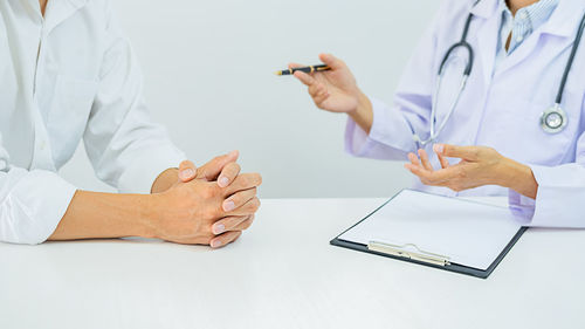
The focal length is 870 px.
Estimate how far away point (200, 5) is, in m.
2.104
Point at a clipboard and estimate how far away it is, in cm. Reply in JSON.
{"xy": [421, 253], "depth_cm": 119.3}
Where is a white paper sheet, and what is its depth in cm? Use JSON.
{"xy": [440, 227], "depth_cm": 129.4}
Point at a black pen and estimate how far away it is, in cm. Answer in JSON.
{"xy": [303, 69], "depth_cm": 165.2}
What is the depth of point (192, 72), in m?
2.132
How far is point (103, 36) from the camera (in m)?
1.549
